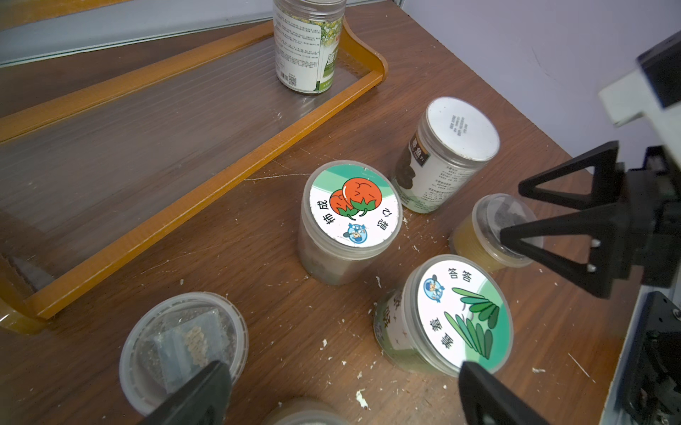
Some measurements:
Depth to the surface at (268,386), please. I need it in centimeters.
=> 20 centimeters.
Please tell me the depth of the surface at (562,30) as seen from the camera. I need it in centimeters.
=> 43 centimeters.
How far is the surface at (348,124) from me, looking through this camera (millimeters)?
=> 354 millimeters.
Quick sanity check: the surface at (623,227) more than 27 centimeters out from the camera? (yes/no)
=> No.
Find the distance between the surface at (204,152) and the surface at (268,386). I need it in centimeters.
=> 24 centimeters.
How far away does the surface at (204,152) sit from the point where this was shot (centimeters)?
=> 28 centimeters.
